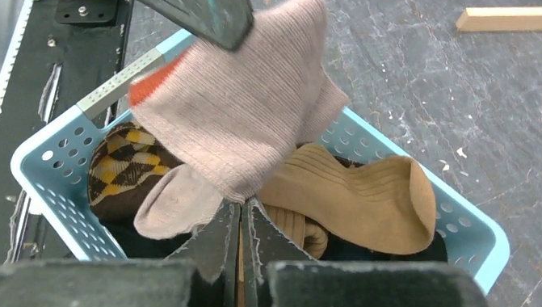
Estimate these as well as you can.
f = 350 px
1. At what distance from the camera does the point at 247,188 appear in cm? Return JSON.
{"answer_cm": 12.6}
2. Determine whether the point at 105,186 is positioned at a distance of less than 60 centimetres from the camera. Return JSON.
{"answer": true}
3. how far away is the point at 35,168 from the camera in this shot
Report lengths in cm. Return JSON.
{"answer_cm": 24.8}
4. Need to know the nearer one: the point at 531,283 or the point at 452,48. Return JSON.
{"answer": "point at 531,283"}
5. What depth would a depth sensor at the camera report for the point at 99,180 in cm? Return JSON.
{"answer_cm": 29.4}
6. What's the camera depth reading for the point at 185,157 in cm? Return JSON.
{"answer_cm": 11.9}
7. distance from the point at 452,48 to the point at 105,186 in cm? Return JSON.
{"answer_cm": 40.7}
